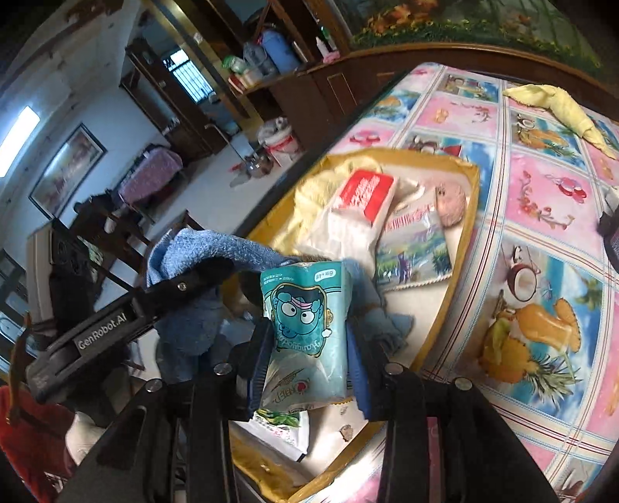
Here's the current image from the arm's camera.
[INFO] the shallow yellow-rimmed cardboard box near (470,201) z distance from camera: 15.1 centimetres
[INFO] pixel (110,277) z distance from camera: 95.1 centimetres
[INFO] pixel (196,201) z distance from camera: 253.5 centimetres
[INFO] pixel (391,98) z distance from camera: 33.9 centimetres
[INFO] pixel (207,253) z distance from camera: 14.2 centimetres
[INFO] pixel (276,243) z distance from camera: 24.6 centimetres
[INFO] pixel (286,390)/pixel (408,79) farther from lens: Pixel (408,79)
[INFO] Euclidean pixel (207,253)–pixel (276,243): 10.9 centimetres
